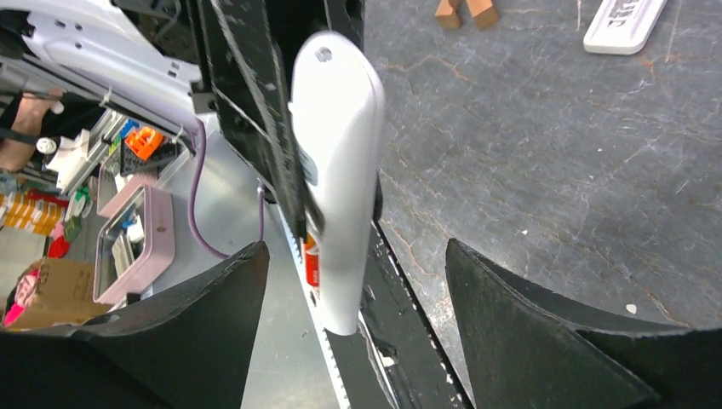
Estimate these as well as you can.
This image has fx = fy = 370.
Input: Which is further into the scene, the surface at (x=23, y=293) or the surface at (x=658, y=246)?
Output: the surface at (x=23, y=293)
Input: I want the depth gap: how far behind the surface at (x=227, y=113) is the surface at (x=555, y=214)?
Output: The gap is 0.158 m.
Input: need distance the surface at (x=658, y=246) to the surface at (x=415, y=106)
Output: Looks like 0.292 m.
Input: How far away from the viewer does the surface at (x=276, y=17) sit?
Output: The camera is 0.144 m from the surface at (x=276, y=17).
Input: State how much farther from the camera the surface at (x=415, y=106) is than the surface at (x=696, y=259).
Output: Roughly 0.204 m.
Input: Give an estimate of the distance between the surface at (x=227, y=113) and the surface at (x=555, y=214).
Output: Approximately 0.290 m.
